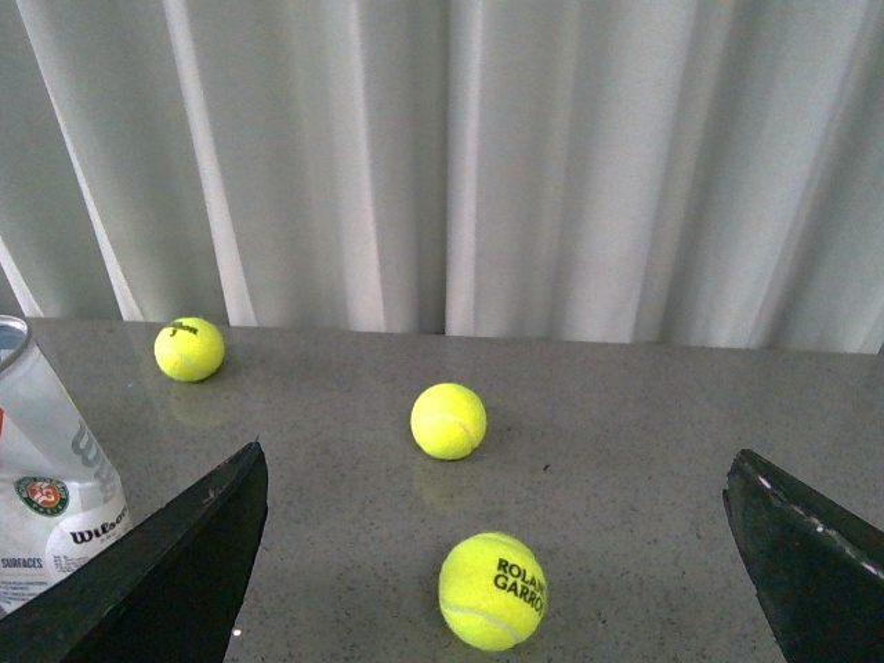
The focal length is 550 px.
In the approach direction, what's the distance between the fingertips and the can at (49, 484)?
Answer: The can at (49, 484): 5.0 inches.
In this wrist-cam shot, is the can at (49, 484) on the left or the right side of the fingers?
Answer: The answer is left.
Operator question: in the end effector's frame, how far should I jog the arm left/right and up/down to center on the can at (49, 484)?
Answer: Move the gripper 8.2 inches to the left and 5.2 inches down.
